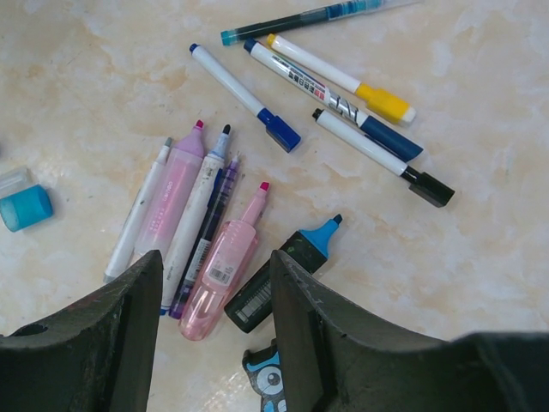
How far is the white pen at (x=134, y=221) from the end effector fingertips (millimetres)? No need to be exact.
125 mm
Work out how far the gripper fingertips are from the dark blue cap at (x=288, y=139). Use millimetres. No need to be exact.
129 mm
